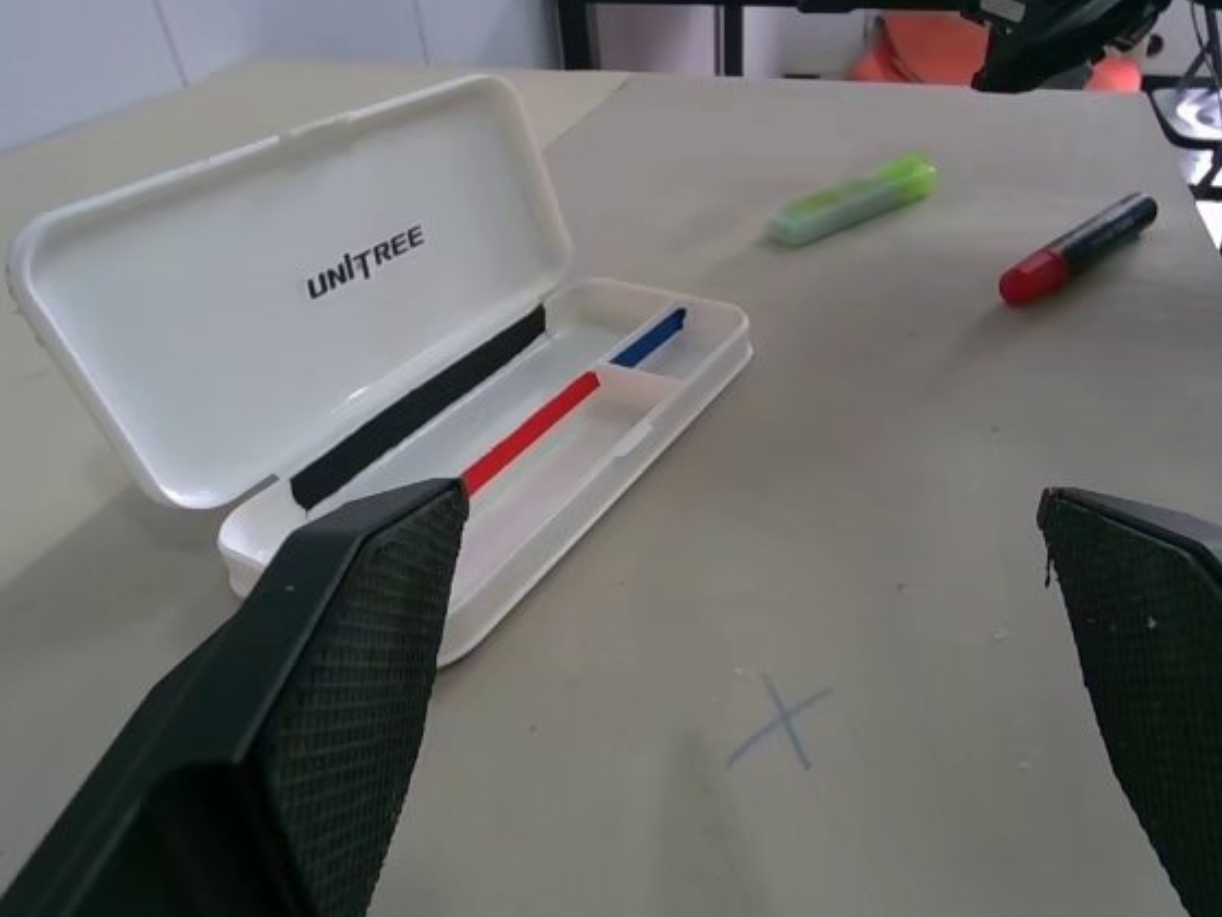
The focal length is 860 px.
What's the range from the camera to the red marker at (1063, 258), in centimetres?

36.1

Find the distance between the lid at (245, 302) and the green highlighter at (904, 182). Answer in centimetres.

33.3

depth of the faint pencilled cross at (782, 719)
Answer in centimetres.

19.3

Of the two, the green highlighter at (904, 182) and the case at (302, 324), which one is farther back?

green highlighter

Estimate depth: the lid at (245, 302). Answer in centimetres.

23.9

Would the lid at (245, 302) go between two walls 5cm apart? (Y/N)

N.

